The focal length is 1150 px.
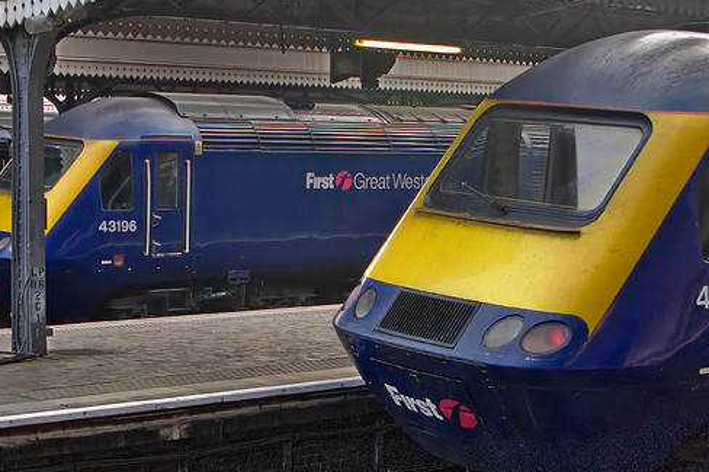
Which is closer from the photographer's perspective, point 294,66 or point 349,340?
point 349,340

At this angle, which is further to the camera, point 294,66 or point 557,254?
point 294,66

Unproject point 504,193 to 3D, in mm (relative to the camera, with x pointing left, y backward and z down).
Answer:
(-996, -7689, -280)

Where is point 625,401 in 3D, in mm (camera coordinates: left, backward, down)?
(-1602, -6920, 980)

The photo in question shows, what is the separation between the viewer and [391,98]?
19207mm

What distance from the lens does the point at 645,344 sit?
684 cm

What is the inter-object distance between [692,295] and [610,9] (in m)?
6.03

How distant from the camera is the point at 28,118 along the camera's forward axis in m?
11.3

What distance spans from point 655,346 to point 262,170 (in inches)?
377

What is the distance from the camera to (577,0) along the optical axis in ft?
32.4

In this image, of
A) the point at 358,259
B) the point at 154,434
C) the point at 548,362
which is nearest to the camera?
the point at 548,362

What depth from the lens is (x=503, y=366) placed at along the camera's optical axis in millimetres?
6675

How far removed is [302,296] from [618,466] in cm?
986

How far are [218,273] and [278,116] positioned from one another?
8.07 feet

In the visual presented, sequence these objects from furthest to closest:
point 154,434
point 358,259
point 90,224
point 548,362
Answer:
point 358,259 > point 90,224 > point 154,434 > point 548,362

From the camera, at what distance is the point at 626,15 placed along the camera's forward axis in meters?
13.0

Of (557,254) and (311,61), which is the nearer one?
(557,254)

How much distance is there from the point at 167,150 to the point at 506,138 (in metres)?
7.72

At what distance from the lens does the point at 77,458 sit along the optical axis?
841 cm

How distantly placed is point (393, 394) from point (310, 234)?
29.2 ft

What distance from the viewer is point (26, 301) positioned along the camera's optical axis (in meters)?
11.4

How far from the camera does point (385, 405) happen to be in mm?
7901

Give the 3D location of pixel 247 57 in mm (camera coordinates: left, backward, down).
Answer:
(1732, -18546, -2900)
